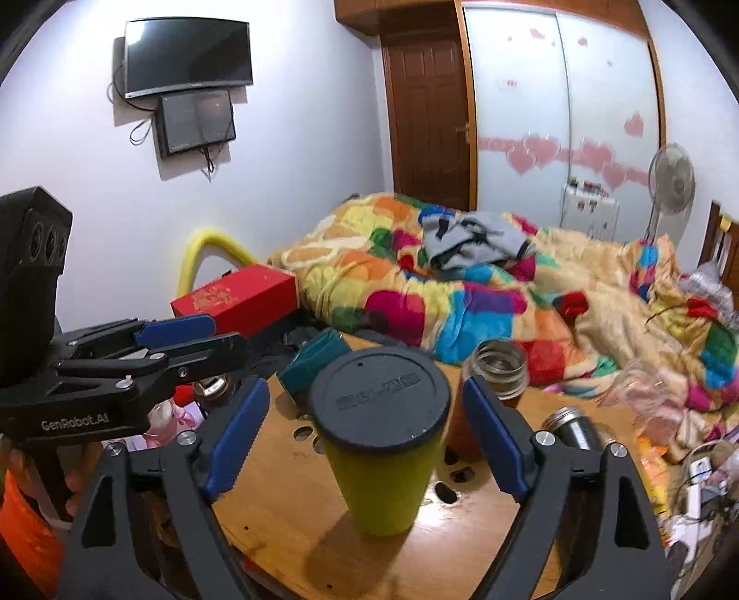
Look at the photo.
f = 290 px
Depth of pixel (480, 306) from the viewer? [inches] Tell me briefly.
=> The depth of pixel (480, 306) is 21.2 inches.
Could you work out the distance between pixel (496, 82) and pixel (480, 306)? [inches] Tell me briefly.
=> The distance separating pixel (496, 82) and pixel (480, 306) is roughly 75.0 inches.
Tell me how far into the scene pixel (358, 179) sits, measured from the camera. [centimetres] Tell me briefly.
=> From where the picture was taken, pixel (358, 179) is about 237.4 centimetres away.
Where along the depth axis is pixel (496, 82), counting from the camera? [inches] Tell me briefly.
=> Pixel (496, 82) lies at roughly 54.0 inches from the camera.
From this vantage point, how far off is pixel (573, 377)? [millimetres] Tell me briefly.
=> Looking through the camera, pixel (573, 377) is about 431 millimetres away.
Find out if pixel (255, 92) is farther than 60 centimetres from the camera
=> yes
